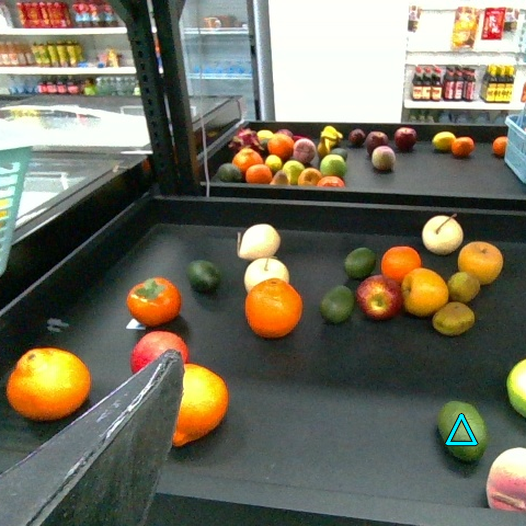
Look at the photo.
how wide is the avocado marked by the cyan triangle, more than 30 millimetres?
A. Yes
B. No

A.

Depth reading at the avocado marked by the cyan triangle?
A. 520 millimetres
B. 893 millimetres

A.

